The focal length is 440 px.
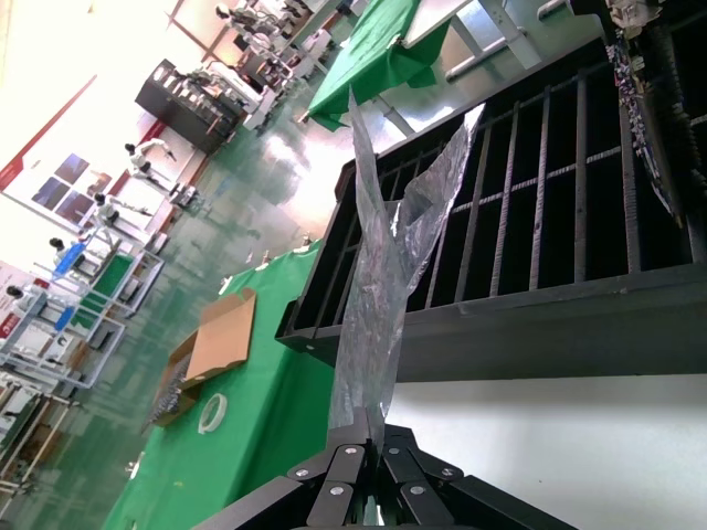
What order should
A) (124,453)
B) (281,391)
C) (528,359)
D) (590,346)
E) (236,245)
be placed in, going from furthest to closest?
1. (236,245)
2. (124,453)
3. (281,391)
4. (528,359)
5. (590,346)

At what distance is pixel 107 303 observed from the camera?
5925mm

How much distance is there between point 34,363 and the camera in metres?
5.481

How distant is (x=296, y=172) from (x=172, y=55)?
16.471 ft

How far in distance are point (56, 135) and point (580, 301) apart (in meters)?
8.304

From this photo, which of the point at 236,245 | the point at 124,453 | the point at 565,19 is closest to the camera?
the point at 565,19

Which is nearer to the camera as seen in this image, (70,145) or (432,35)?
(432,35)

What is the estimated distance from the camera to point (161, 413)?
1130mm

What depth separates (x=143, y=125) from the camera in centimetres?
739.9

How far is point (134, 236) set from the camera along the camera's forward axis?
261.48 inches

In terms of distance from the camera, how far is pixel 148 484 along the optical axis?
1062 millimetres

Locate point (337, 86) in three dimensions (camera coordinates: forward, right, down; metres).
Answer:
(1.780, -0.054, -0.726)

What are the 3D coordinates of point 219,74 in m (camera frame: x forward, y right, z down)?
(6.208, -1.891, -2.717)

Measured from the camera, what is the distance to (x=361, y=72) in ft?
5.408

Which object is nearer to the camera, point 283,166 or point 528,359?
point 528,359

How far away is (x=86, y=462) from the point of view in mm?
4279

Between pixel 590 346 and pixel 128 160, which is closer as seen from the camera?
pixel 590 346

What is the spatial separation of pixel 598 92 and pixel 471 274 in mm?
238

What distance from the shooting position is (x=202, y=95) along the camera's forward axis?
23.267ft

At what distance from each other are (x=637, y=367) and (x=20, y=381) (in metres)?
6.726

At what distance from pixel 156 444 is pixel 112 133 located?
7409 mm

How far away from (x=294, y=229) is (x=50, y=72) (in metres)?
5.977

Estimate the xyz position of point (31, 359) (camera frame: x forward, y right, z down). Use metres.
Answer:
(5.463, -4.068, 1.230)
